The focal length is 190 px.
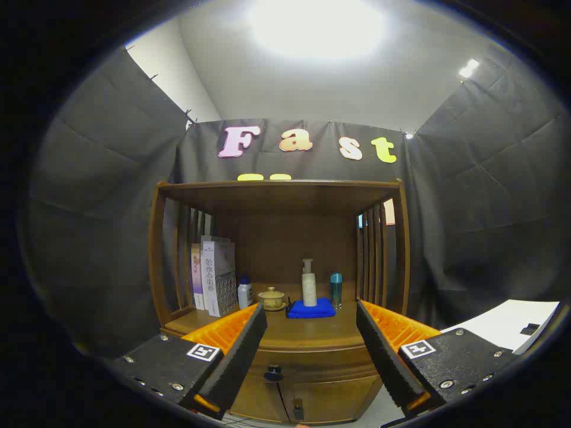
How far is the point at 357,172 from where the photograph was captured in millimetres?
1279

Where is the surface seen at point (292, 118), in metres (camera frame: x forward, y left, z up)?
(1.530, -0.040, 0.967)

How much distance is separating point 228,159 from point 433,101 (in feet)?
8.852

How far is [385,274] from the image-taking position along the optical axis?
0.394 metres

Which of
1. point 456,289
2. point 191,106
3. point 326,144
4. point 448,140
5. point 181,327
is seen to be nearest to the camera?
point 181,327

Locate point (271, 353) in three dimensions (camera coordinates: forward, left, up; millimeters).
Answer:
(283, 39, -310)

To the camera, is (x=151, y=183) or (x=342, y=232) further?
(x=151, y=183)

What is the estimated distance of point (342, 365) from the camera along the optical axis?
0.865 ft

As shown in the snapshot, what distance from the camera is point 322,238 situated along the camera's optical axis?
678mm

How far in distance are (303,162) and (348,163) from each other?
331mm

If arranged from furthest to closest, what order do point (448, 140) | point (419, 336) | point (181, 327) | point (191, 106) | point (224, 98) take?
point (224, 98), point (191, 106), point (448, 140), point (181, 327), point (419, 336)

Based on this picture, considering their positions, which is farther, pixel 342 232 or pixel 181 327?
pixel 342 232

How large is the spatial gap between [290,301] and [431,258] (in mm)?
848

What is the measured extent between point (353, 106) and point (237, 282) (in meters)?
2.757

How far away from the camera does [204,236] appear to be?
0.518 meters

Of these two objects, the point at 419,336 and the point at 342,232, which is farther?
the point at 342,232

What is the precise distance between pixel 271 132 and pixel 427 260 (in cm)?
150.6

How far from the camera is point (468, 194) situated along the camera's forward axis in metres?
0.668

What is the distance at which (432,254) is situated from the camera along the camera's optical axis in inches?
33.75

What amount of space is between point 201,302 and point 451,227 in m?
1.211

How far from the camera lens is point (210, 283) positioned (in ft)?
1.516

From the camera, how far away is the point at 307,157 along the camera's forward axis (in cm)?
132.6

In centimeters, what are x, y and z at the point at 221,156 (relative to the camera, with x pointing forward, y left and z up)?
(130.6, 47.1, 47.5)
